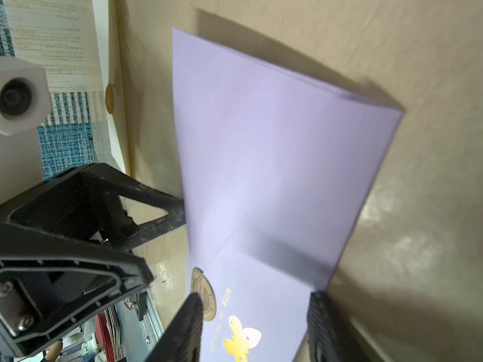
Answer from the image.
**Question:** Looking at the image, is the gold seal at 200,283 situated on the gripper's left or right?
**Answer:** Compared with the jaws, the gold seal at 200,283 is off to the left.

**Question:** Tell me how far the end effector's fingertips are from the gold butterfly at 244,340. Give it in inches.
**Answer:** Straight-line range from the fingertips to the gold butterfly at 244,340: 2.3 inches.

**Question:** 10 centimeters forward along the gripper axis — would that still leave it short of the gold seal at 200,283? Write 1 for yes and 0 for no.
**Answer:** 0

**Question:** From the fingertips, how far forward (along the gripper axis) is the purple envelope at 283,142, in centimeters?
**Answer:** Measured along the approach axis, the fingertips are short of the purple envelope at 283,142 by 2.3 centimeters.

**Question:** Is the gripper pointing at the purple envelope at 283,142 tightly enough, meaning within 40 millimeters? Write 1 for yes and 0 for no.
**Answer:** 0

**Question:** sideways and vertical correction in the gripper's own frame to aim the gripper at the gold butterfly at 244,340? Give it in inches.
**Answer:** To line the gripper up with the gold butterfly at 244,340 in its own frame, it should move 0.2 inches left and 2.1 inches down.

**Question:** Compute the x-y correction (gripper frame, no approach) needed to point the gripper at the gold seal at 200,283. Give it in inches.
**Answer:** In the end effector's frame, pointing the fingers straight at the gold seal at 200,283 calls for a shift of 1.5 inches left and 2.3 inches down.

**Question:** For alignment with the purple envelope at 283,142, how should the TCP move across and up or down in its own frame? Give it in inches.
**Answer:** Aligning the claw with the purple envelope at 283,142 in gripper coordinates takes 0.4 inches right and 2.1 inches up.

